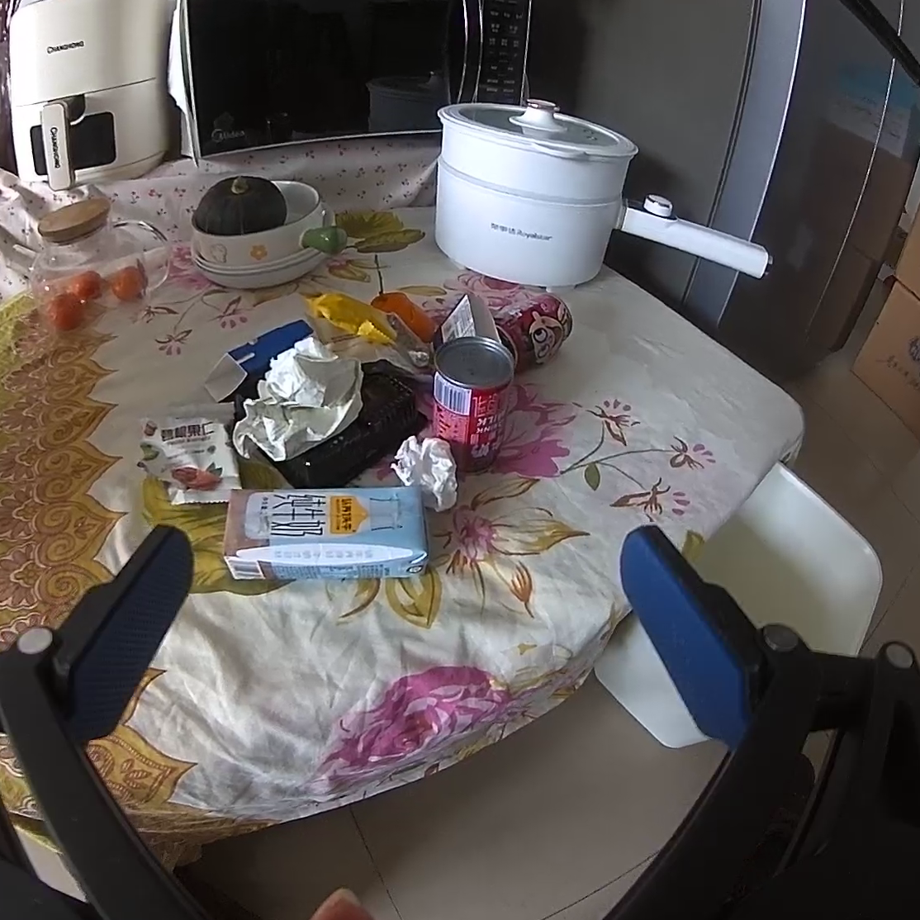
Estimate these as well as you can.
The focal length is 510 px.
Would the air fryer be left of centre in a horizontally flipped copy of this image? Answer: no
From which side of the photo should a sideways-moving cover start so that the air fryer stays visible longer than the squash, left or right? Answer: right
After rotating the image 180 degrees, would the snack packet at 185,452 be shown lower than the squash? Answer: no
